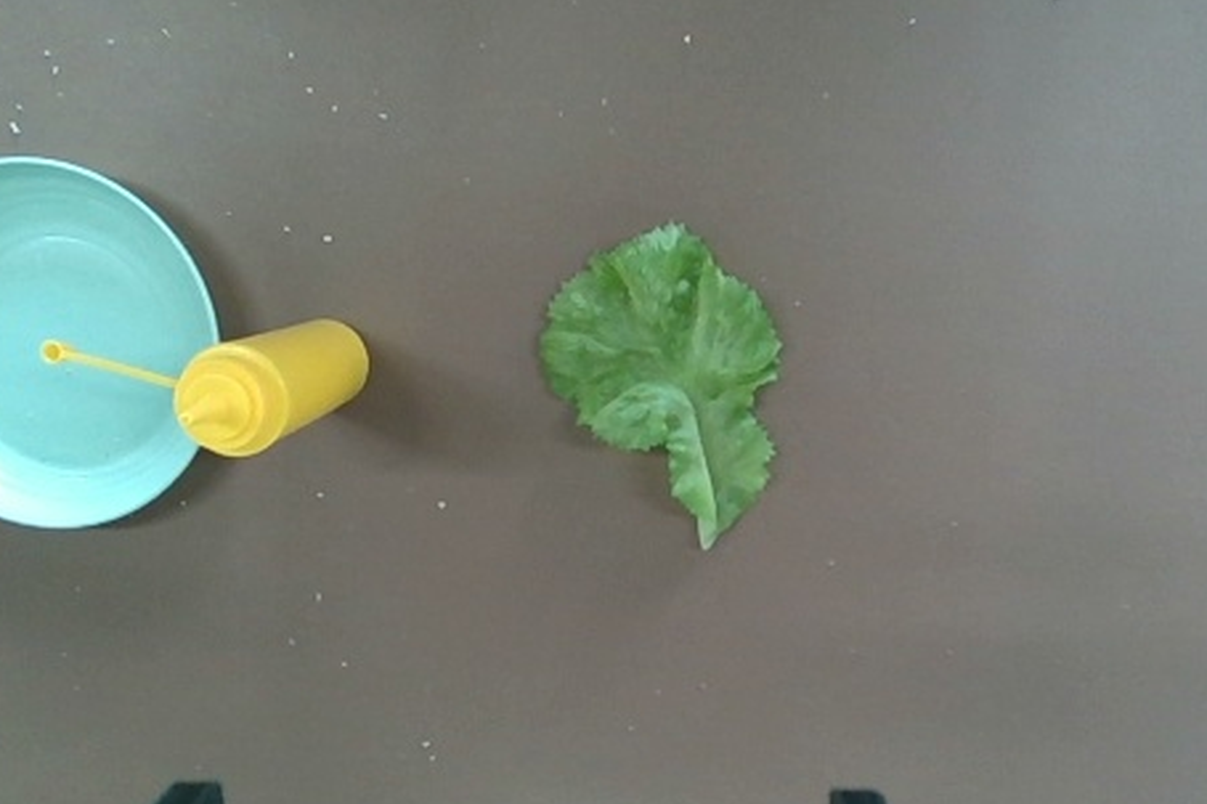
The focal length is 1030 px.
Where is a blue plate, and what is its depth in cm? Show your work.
Position in the image: (22, 250)
Opposite edges: (1, 516), (68, 164)
Size in the image = √((68 − 1)² + (516 − 164)²) = 358 px
Actual size ≈ 19.6 cm
Distance = focal length × actual size / size in the image = 1030 × 19.6 / 358 = 56.4 cm
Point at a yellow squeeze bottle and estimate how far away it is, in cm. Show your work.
Position in the image: (245, 394)
Opposite edges: (248, 337), (294, 427)
Size in the image = √((294 − 248)² + (427 − 337)²) = 101 px
Actual size ≈ 4.2 cm
Distance = focal length × actual size / size in the image = 1030 × 4.2 / 101 = 42.8 cm
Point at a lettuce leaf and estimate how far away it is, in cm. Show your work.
Position in the image: (659, 343)
Opposite edges: (582, 273), (769, 460)
Size in the image = √((769 − 582)² + (460 − 273)²) = 264 px
Actual size ≈ 14.2 cm
Distance = focal length × actual size / size in the image = 1030 × 14.2 / 264 = 55.4 cm
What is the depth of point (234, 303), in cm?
56.0
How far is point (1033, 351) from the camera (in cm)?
54.3
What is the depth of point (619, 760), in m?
0.599
